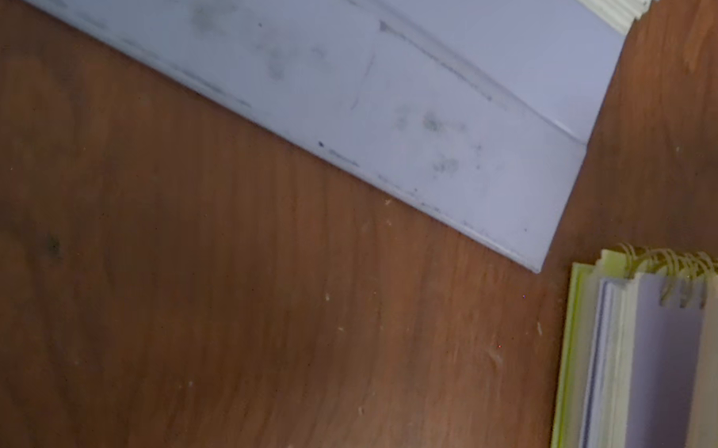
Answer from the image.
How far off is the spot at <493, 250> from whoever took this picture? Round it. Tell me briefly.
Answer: Somewhere near 6 in.
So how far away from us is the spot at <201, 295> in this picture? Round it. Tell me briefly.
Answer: Looks like 5 in.
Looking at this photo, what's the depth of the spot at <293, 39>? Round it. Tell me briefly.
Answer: Depth: 6 in.
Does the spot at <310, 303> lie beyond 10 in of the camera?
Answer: no
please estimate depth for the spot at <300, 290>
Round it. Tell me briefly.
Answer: Estimated at 5 in.
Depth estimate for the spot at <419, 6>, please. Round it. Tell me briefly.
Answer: 6 in from the camera.
